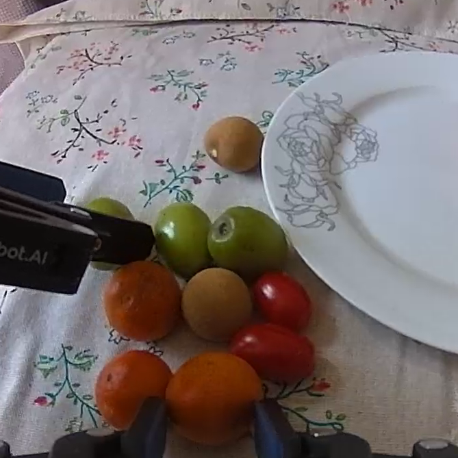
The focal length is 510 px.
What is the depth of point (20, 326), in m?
0.23
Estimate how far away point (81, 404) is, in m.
0.20
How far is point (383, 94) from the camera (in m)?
0.26
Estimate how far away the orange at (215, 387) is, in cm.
14.7
